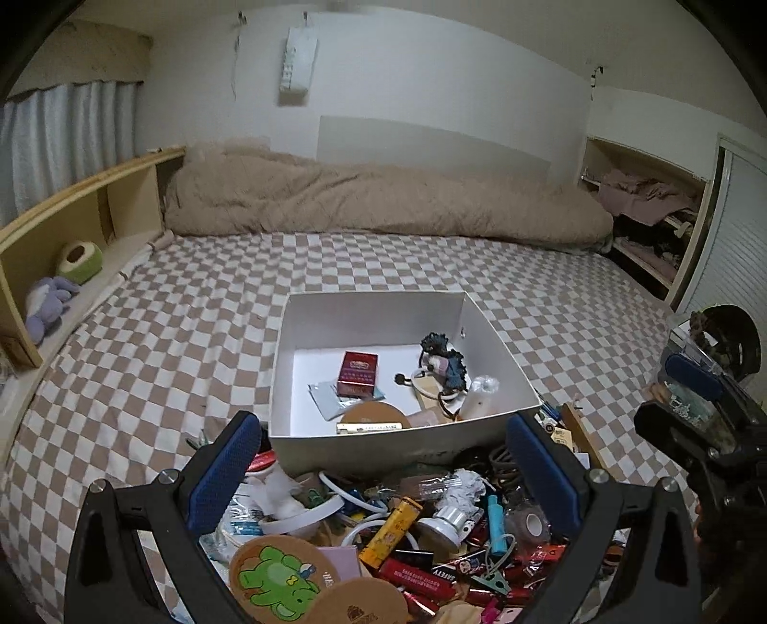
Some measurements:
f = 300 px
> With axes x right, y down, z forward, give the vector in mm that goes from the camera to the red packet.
(-35, 67, 442)
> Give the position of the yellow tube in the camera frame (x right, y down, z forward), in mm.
(10, 189, 231)
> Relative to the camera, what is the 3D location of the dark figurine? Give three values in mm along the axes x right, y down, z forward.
(123, 73, 470)
